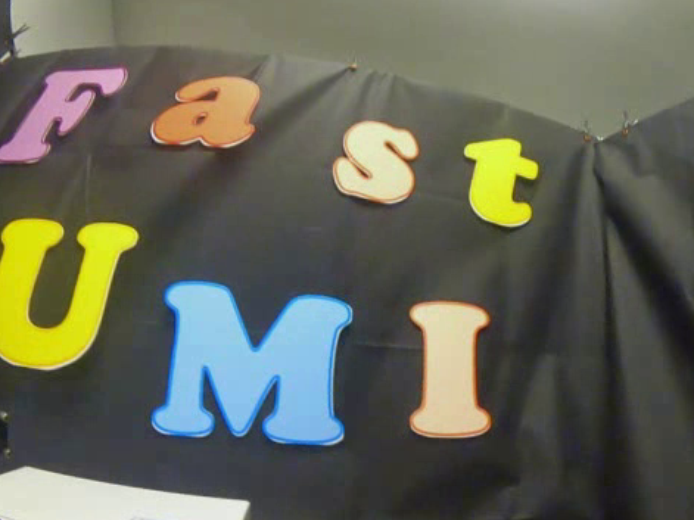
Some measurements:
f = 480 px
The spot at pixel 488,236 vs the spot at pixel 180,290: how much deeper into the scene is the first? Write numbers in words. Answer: seventeen centimetres
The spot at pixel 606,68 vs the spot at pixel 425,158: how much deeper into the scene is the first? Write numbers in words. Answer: fifty-six centimetres
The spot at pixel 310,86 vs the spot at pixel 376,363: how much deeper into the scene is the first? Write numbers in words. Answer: twenty-three centimetres
